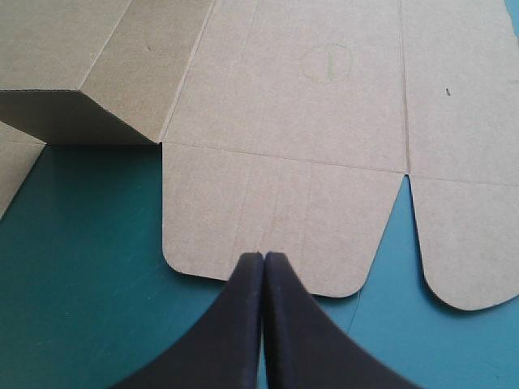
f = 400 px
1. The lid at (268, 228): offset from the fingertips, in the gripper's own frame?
Right by 5mm, then down by 55mm, then forward by 136mm
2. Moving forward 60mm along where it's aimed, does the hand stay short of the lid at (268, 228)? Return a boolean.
True
